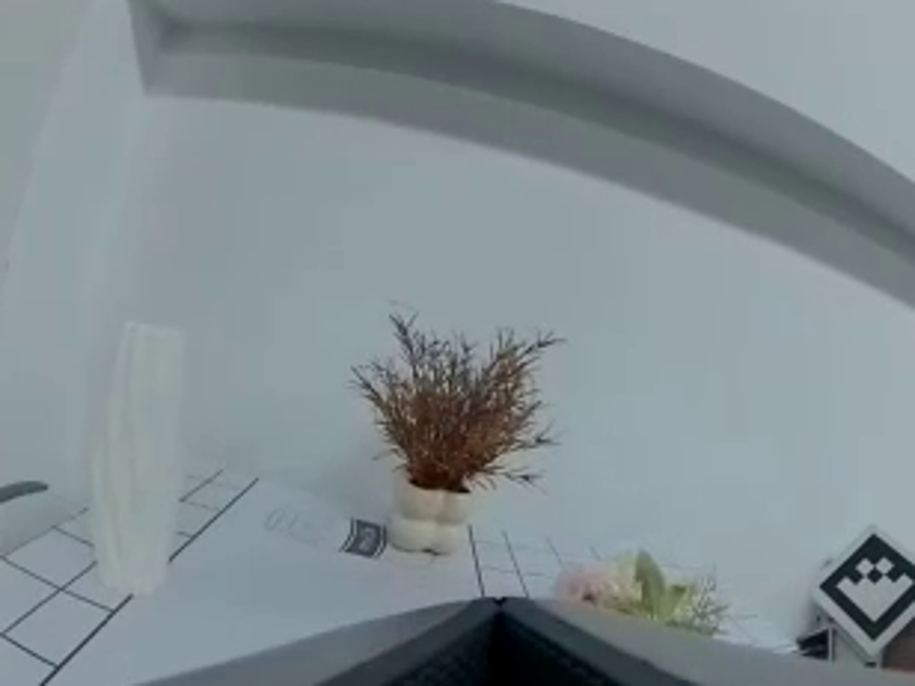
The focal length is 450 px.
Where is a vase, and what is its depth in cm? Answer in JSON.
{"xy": [429, 518], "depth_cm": 49.8}
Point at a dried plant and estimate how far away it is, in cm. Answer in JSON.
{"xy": [456, 408], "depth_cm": 48.3}
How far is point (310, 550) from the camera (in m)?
0.438
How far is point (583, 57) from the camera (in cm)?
59.5
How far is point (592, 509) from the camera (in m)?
0.761
